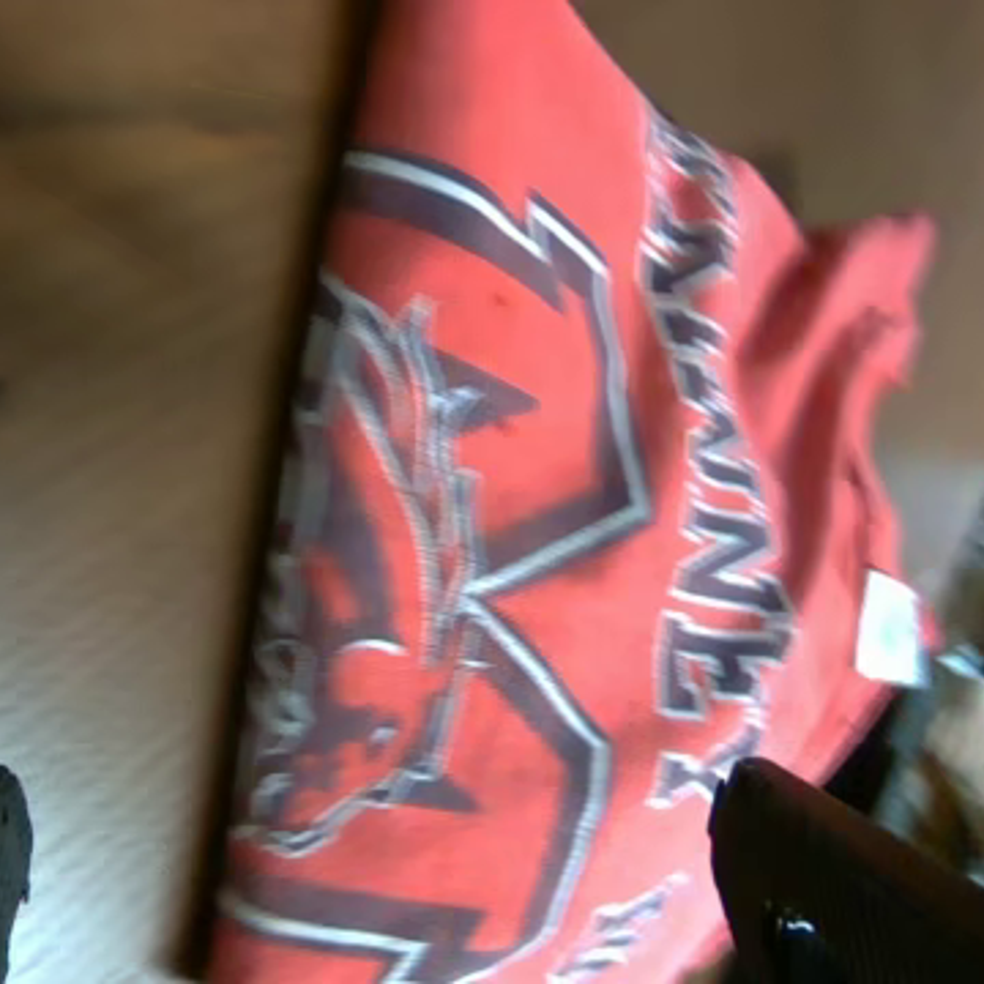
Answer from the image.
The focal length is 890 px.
**Question:** Does the T-shirt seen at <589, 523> lie closer than 3.8 cm to the tips of the claw? Return a boolean.
**Answer:** False

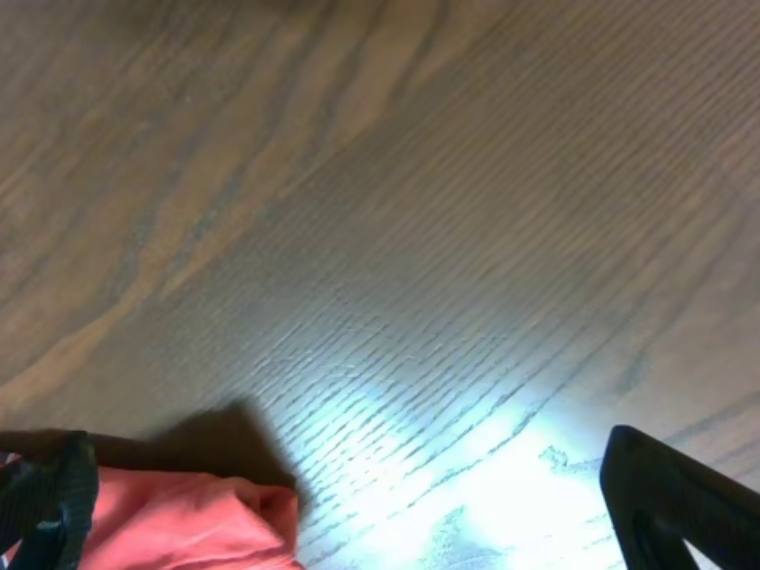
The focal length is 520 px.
**Question:** Does the T-shirt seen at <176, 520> lie closer than 10 cm to the tips of the claw? Return a boolean.
**Answer:** False

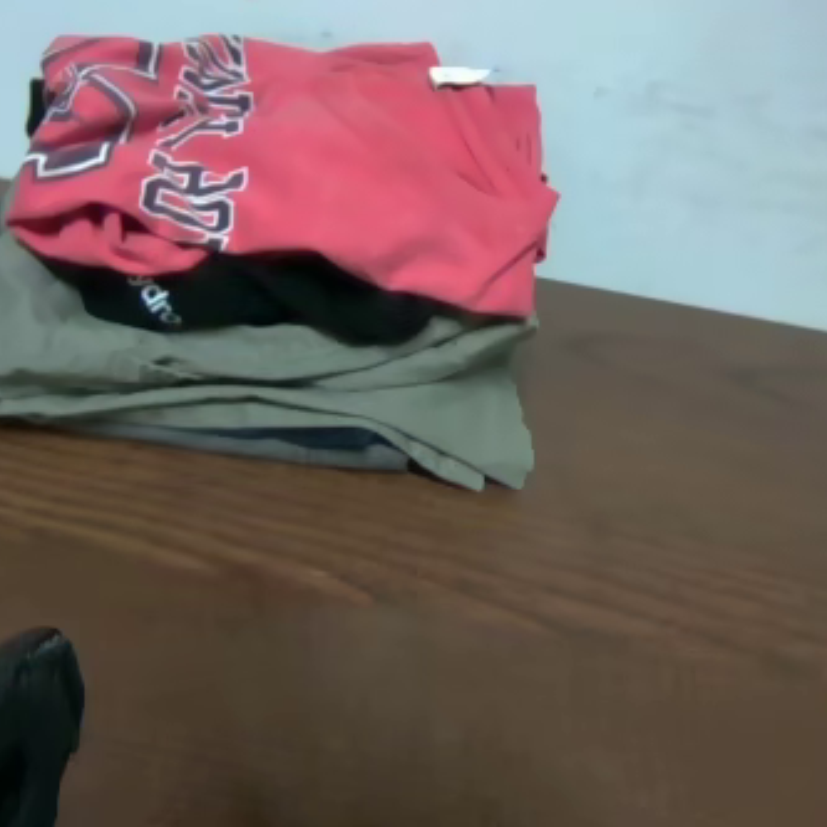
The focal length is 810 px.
**Question:** Does the T-shirt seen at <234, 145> lie closer than 20 cm to the tips of the claw? Return a boolean.
**Answer:** False

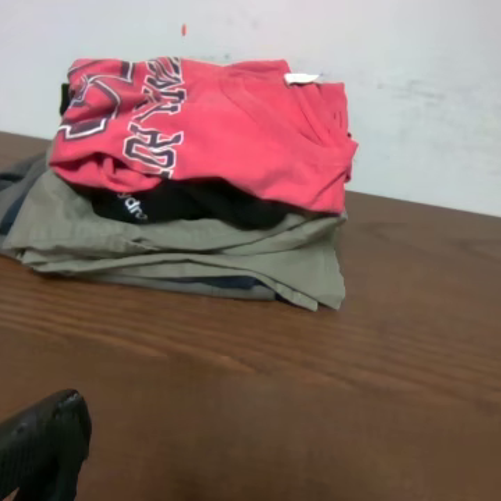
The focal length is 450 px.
**Question:** Does the black garment seen at <194, 199> lie closer than 52 cm to the tips of the claw? Return a boolean.
**Answer:** True

